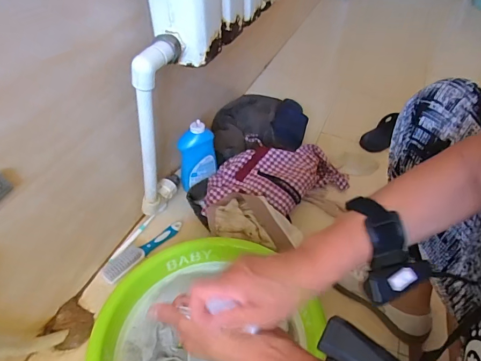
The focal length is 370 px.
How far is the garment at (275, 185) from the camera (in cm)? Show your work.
Opposite edges: (207, 184), (348, 177)
Physical span across the view ~ 33.0 cm
Apparent span = sqrt((348 - 207)**2 + (184 - 177)**2) = 141 px
Depth = focal length * physical span / apparent span = 370 * 33.0 / 141 = 86.6 cm
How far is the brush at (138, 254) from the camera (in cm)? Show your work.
Opposite edges: (104, 280), (178, 221)
Physical span across the view ~ 19.4 cm
Apparent span = sqrt((178 - 104)**2 + (280 - 221)**2) = 95 px
Depth = focal length * physical span / apparent span = 370 * 19.4 / 95 = 75.6 cm
